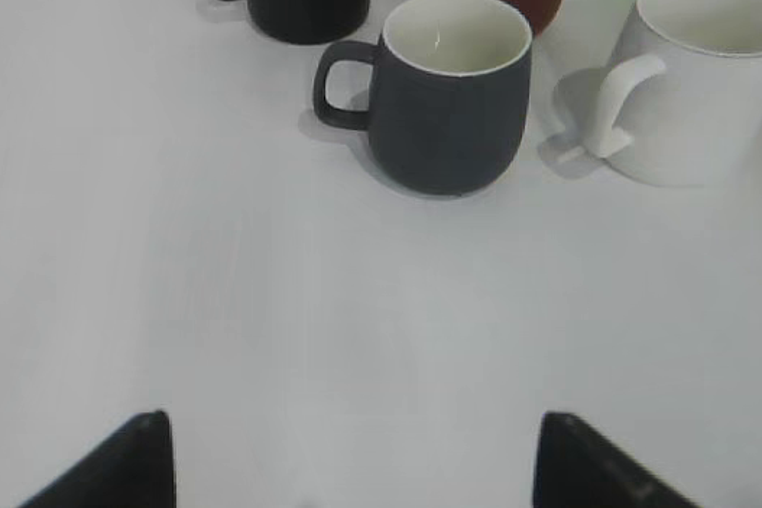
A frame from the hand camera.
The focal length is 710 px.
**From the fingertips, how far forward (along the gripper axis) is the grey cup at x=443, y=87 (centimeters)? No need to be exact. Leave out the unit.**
26

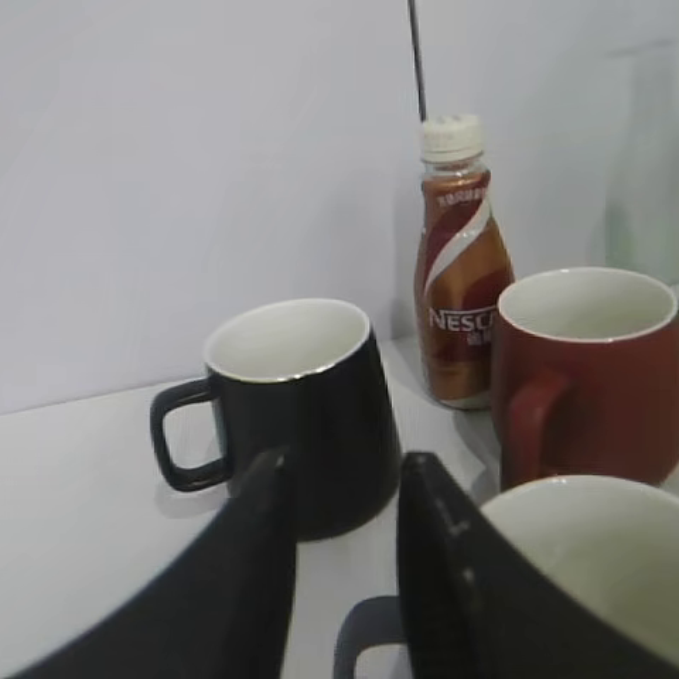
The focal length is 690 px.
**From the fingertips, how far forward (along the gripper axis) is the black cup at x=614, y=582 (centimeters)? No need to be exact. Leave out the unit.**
6

